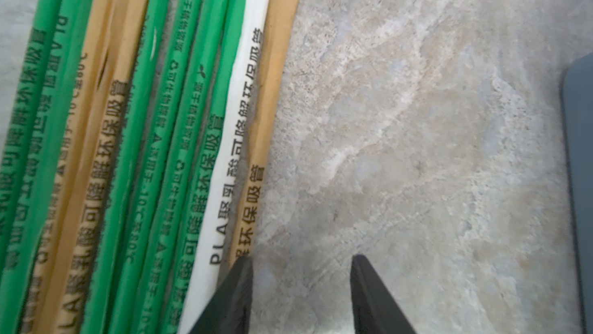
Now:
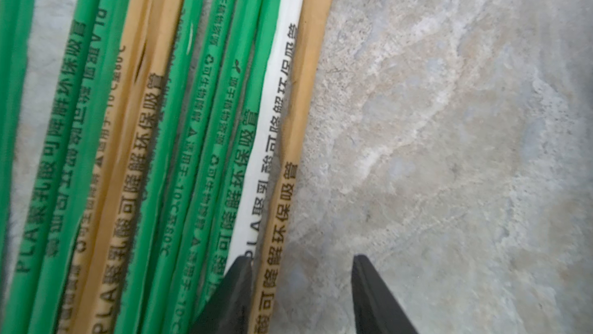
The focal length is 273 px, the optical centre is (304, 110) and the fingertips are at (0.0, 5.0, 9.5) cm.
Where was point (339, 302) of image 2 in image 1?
[307, 301]
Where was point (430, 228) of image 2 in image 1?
[396, 224]
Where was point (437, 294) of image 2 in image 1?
[403, 288]
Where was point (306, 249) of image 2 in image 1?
[275, 250]
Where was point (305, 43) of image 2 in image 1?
[271, 47]
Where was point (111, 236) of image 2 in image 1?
[74, 246]
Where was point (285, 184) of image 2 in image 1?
[252, 186]
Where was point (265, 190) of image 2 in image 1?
[231, 194]
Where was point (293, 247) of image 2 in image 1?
[261, 248]
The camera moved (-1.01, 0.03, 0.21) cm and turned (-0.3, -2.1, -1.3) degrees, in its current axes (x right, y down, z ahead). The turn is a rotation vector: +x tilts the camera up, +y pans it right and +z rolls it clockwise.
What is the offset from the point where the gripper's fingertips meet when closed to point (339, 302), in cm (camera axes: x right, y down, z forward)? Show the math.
Match in image 1: (307, 301)
Lens distortion: small
With the camera's turn undone = (307, 301) rotated by (0.3, 2.1, 1.3) degrees = (313, 299)
Shift in x = 313 − 339 = -26 px
Pixels from centre = 313 − 304 = 9 px
Depth = (focal length × move right − pixels from centre × move ahead) ÷ shift = (273 × (-1.01) − 9 × 0.21) ÷ (-26) = (-275.73 − 1.89) ÷ (-26) = -277.62 ÷ (-26) = 10.7 cm
Right of the camera ≈ 1.4 cm
Down from the camera ≈ 7.0 cm
From the fingertips = (right, down, depth) − fingertips = (1.4, 7.0, 10.7) − (0.0, 5.0, 9.5) = (1.4, 2.0, 1.2) cm
Between the fingers? no
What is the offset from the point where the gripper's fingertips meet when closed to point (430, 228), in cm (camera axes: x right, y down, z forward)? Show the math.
Match in image 1: (396, 224)
Lens distortion: small
With the camera's turn undone = (396, 224) rotated by (0.3, 2.1, 1.3) degrees = (404, 226)
Shift in x = 404 − 430 = -26 px
Pixels from centre = 404 − 304 = 100 px
Depth = (focal length × move right − pixels from centre × move ahead) ÷ shift = (273 × (-1.01) − 100 × 0.21) ÷ (-26) = (-275.73 − 21) ÷ (-26) = -296.73 ÷ (-26) = 11.4 cm
Right of the camera ≈ 5.3 cm
Down from the camera ≈ 4.6 cm
From the fingertips = (right, down, depth) − fingertips = (5.3, 4.6, 11.4) − (0.0, 5.0, 9.5) = (5.3, -0.4, 1.9) cm
Between the fingers? no
